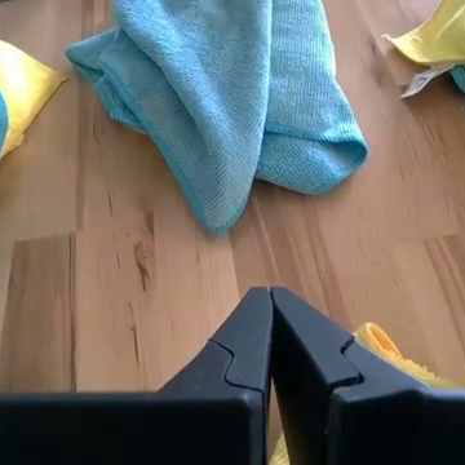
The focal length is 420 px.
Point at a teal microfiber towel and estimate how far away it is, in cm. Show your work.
Position in the image: (209, 71)
Endpoints: (136, 129), (333, 52)
Apparent size = √((333 − 136)² + (129 − 52)²) = 212 px
Real size ≈ 13.2 cm
Distance = focal length × real size / apparent size = 420 × 13.2 / 212 = 26.2 cm
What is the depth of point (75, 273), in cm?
24.3
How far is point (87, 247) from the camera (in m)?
0.25
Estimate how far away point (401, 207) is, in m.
0.24
